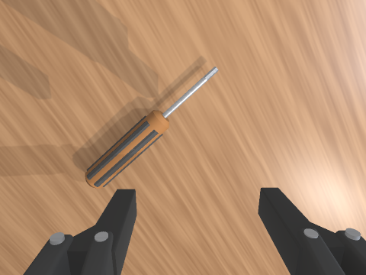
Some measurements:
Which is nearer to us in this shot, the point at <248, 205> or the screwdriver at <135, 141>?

screwdriver at <135, 141>

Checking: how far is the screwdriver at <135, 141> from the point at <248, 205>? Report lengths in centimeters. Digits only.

11.2

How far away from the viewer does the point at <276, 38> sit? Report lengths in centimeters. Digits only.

17.0

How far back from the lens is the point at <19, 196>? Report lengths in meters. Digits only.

0.199

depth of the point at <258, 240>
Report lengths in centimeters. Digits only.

22.1

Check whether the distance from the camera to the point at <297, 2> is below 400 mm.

yes

